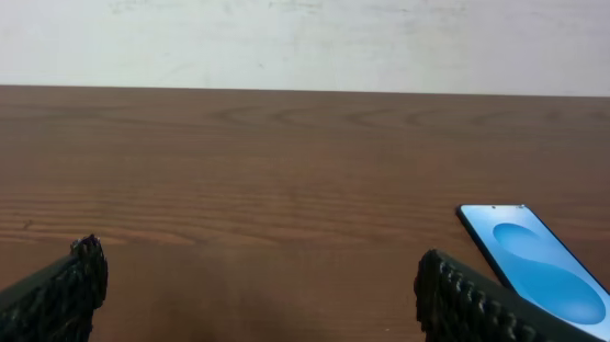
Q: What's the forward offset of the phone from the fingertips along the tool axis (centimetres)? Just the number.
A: 15.2
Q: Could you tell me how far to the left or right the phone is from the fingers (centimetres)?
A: 23.2 to the right
